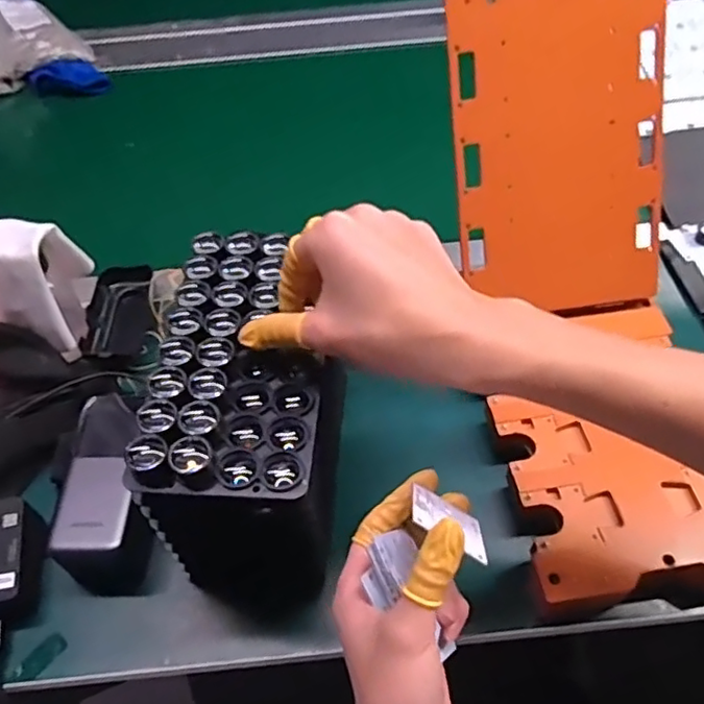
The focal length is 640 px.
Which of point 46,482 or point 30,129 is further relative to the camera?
point 30,129

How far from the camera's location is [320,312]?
34.0 centimetres

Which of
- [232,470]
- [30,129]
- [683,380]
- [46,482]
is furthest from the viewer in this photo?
[30,129]

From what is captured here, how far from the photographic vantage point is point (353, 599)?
1.073 feet

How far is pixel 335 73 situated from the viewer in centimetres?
103.0

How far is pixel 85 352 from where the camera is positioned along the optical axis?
55.3cm

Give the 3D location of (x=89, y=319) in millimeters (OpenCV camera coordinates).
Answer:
(-234, -22, 578)

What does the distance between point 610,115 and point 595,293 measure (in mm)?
129

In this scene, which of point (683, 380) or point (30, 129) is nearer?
point (683, 380)

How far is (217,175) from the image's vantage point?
1.11 meters

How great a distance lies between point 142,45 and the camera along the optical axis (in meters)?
0.93

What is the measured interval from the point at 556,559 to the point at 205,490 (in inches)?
9.07

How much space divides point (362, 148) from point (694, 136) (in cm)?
52.0

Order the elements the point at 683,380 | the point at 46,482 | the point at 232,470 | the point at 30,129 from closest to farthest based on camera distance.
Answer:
the point at 683,380 → the point at 232,470 → the point at 46,482 → the point at 30,129

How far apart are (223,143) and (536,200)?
0.70 meters

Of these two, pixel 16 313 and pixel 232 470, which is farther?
pixel 16 313

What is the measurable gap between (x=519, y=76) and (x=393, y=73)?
564 millimetres

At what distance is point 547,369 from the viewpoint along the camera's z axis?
307 mm

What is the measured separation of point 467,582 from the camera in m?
0.45

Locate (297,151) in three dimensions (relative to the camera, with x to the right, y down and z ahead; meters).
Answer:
(-0.090, -0.312, 1.109)

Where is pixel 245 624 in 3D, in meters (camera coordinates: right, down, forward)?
(-0.078, 0.202, 0.441)

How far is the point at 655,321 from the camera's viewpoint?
53.5 centimetres

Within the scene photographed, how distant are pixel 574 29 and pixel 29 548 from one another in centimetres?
53.3
